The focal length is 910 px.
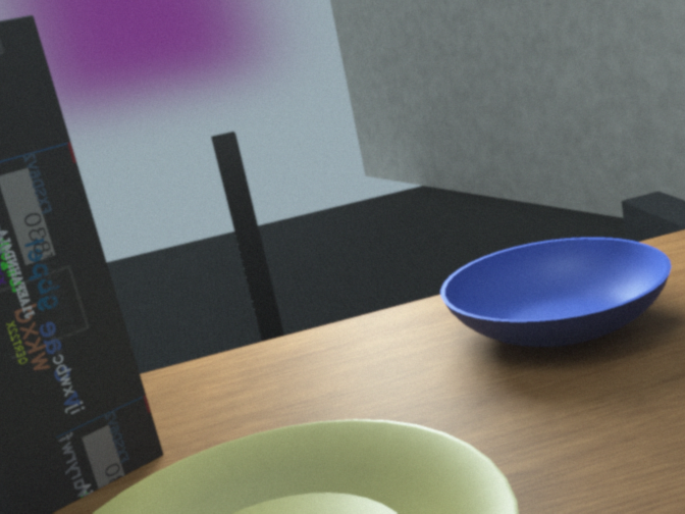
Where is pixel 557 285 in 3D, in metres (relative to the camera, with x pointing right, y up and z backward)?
(0.170, -0.022, -0.712)

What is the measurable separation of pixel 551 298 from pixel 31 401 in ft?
1.268

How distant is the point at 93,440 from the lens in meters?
0.565

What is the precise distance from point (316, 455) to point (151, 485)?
9.5 cm

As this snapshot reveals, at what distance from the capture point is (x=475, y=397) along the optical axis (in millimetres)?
582

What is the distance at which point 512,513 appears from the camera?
1.375ft

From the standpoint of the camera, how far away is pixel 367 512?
47.6 centimetres

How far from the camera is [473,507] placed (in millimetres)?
441

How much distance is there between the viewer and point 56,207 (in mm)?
535

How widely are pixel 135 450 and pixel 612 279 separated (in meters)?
0.370

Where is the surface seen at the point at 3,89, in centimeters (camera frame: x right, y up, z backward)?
(-18.7, 9.3, -51.0)

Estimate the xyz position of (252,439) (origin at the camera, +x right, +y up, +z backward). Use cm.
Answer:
(-5.4, -10.9, -54.8)

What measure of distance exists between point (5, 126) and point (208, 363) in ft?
0.928

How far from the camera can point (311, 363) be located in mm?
690

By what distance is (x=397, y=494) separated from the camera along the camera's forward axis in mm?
482

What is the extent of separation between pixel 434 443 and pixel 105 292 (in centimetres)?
22.0

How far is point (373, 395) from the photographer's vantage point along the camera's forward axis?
0.616m
